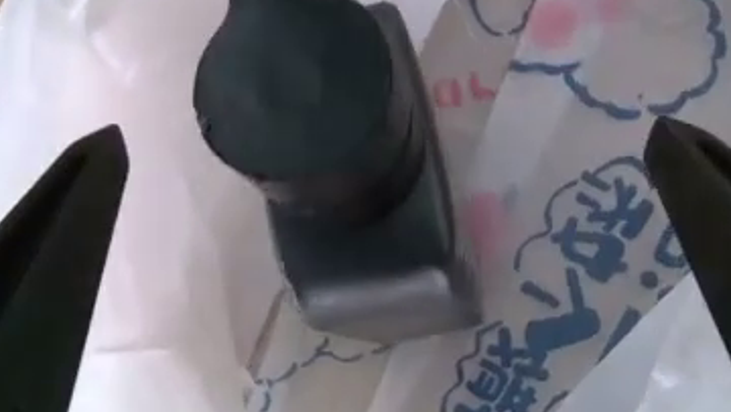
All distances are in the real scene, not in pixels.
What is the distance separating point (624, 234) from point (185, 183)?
0.134m

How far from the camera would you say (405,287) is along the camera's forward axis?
0.122 metres

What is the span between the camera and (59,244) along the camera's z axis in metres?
0.092

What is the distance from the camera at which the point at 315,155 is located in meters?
0.098

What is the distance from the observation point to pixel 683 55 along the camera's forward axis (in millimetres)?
211

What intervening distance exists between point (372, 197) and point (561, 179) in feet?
0.383

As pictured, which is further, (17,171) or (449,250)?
(17,171)

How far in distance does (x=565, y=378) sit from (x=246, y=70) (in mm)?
138

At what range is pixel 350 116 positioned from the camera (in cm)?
9.8

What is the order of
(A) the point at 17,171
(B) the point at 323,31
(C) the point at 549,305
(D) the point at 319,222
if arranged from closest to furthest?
(B) the point at 323,31 → (D) the point at 319,222 → (A) the point at 17,171 → (C) the point at 549,305

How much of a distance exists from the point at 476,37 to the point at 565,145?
0.155 feet

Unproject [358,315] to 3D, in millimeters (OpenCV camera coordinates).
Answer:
(-1, 21, 128)

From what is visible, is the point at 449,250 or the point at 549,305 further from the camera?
the point at 549,305

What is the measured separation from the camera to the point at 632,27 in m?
0.216

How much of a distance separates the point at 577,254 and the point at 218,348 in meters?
0.114

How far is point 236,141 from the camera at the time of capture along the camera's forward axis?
0.325ft

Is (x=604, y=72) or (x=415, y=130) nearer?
(x=415, y=130)

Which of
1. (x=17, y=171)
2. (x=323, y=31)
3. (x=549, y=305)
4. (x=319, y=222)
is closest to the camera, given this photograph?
(x=323, y=31)

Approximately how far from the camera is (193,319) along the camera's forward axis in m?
0.202

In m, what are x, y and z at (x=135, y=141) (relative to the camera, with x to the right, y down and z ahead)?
(-0.069, -0.020, 0.194)

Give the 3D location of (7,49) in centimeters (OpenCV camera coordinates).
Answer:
(-9.7, -4.3, 17.3)

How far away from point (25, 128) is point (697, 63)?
197 mm

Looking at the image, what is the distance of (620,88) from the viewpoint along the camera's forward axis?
0.215 metres
